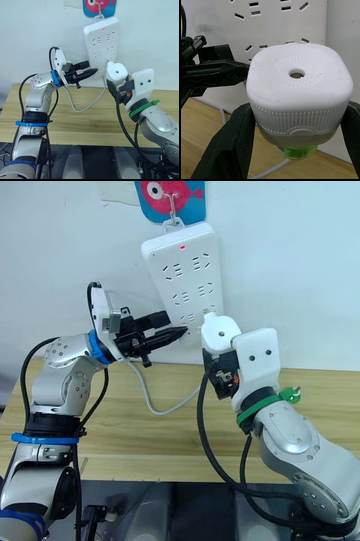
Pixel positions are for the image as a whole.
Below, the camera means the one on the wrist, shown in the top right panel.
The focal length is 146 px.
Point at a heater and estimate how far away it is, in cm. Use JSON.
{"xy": [297, 90], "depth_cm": 7.0}
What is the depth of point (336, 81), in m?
0.07
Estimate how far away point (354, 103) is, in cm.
8.9
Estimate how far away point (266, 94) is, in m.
0.07
